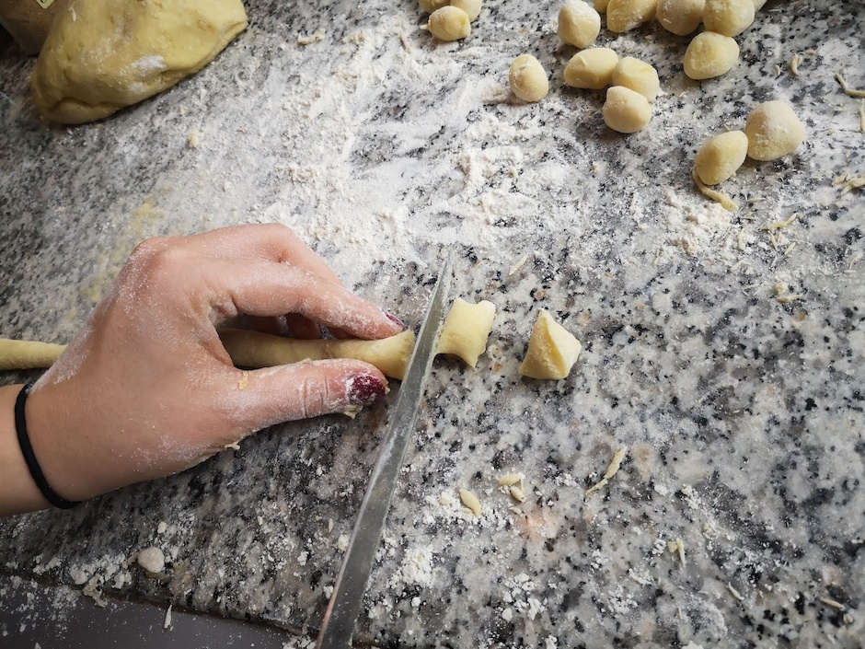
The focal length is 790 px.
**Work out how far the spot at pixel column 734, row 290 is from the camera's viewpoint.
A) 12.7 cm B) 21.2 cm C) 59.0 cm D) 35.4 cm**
D) 35.4 cm

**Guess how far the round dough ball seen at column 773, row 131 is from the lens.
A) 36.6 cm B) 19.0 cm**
A) 36.6 cm

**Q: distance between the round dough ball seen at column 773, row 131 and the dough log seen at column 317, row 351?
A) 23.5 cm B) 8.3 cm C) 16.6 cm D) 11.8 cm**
A) 23.5 cm

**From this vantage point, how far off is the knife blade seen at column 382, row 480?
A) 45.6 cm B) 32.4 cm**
B) 32.4 cm

